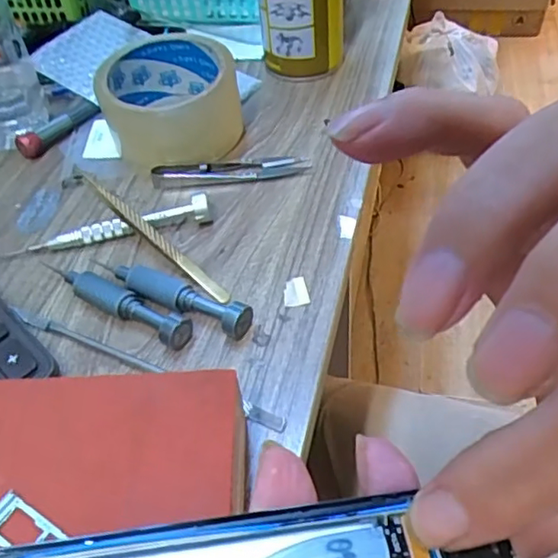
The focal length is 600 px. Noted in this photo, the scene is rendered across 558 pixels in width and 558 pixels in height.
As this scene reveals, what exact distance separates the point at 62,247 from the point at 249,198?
0.12m

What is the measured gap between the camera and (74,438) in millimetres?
232

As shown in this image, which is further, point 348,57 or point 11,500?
point 348,57

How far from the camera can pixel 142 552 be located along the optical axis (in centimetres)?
12.6

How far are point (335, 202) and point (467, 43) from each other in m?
1.42

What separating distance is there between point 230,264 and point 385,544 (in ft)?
0.76

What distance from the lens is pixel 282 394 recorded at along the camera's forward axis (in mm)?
284

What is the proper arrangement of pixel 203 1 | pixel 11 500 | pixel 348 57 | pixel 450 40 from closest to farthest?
1. pixel 11 500
2. pixel 348 57
3. pixel 203 1
4. pixel 450 40

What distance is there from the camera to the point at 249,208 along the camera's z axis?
37.9cm

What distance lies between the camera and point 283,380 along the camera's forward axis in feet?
0.95

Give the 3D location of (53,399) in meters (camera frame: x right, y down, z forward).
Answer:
(-0.092, 0.049, 0.243)

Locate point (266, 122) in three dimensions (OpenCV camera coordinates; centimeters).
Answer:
(-0.9, -11.7, 44.3)

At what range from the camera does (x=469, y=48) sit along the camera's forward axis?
1.57m

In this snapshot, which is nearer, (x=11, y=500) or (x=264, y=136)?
(x=11, y=500)

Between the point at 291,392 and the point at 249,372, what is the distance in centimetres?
2.5

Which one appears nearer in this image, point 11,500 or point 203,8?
point 11,500

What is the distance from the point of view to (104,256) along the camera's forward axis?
36.2 cm

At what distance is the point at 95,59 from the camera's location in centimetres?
48.0

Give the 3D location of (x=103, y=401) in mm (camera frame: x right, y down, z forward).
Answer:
(-71, 50, 241)

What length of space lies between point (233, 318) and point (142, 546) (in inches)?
6.99

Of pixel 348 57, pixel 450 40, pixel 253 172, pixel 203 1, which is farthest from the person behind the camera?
pixel 450 40

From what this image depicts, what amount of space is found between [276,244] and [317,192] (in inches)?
2.09

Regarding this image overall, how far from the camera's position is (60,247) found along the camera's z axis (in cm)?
36.3
